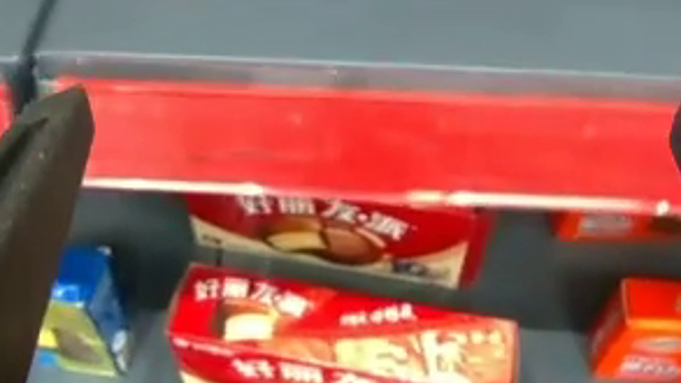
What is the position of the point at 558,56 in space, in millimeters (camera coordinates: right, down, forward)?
(77, -47, 262)

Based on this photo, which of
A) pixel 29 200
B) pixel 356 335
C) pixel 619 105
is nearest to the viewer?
pixel 29 200

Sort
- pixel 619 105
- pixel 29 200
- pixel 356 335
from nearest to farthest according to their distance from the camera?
1. pixel 29 200
2. pixel 619 105
3. pixel 356 335

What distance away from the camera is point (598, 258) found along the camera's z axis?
2.220ft

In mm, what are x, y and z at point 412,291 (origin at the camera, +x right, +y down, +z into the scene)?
(63, 88, 666)

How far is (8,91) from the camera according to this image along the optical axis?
26.9 centimetres

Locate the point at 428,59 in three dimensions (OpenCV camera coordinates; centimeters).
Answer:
(3.1, -4.6, 26.1)

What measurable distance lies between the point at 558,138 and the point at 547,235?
1.456ft

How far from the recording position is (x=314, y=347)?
0.534 meters

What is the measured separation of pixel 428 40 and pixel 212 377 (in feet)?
1.299

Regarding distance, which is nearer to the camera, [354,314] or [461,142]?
[461,142]

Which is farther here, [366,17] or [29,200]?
[366,17]

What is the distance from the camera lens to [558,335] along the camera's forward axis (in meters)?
0.645

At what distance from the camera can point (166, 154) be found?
27.5cm

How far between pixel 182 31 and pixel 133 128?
0.040 m

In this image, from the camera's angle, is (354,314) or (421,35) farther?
(354,314)

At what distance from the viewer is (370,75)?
0.261 meters

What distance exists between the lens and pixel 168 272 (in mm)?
679

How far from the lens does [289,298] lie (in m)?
0.548

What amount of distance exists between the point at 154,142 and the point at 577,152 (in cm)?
15.2

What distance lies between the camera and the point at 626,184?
27.1 cm

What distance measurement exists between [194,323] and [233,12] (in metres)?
0.318

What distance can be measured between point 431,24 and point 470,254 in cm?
39.0
